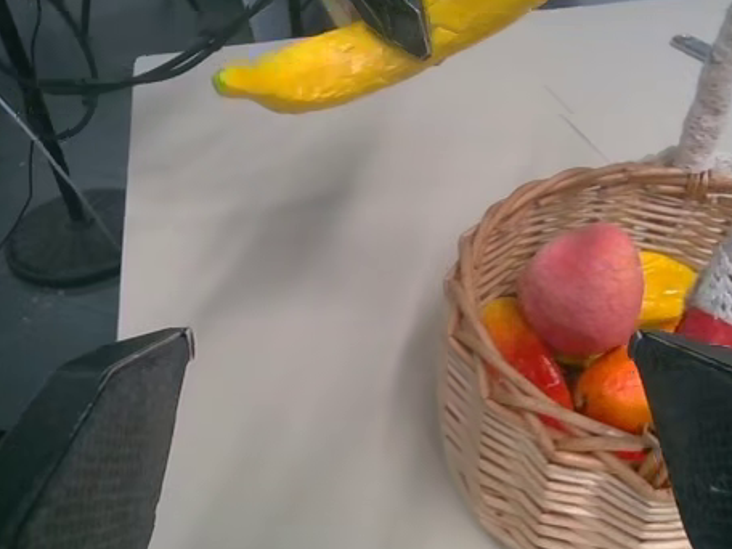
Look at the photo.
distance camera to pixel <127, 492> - 8 cm
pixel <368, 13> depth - 24 cm
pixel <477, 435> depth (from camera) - 24 cm
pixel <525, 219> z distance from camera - 33 cm
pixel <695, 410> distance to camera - 8 cm
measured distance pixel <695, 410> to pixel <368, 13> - 20 cm
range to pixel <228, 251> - 43 cm
